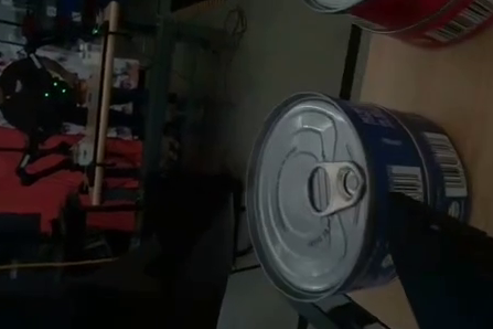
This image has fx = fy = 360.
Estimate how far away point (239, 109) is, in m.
2.117
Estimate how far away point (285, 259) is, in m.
0.153
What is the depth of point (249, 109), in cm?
202.8
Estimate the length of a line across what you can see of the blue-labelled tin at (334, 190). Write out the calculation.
Actual size ≈ 9.8 cm
Opposite edges: (248, 211), (459, 160)
Apparent size = √((459 - 248)² + (211 - 160)²) = 217 px
